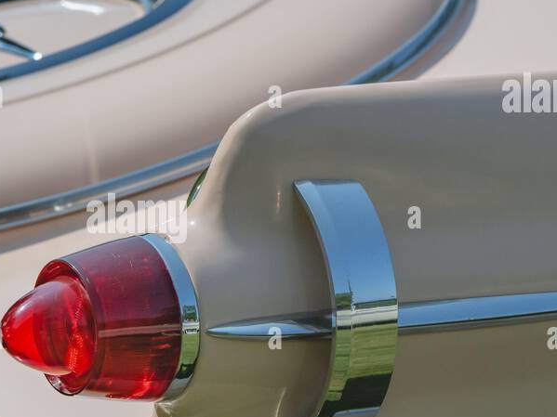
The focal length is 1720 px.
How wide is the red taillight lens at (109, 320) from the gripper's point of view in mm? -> 130
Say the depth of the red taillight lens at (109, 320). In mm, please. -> 1145
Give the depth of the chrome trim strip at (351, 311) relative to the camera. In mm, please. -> 1143
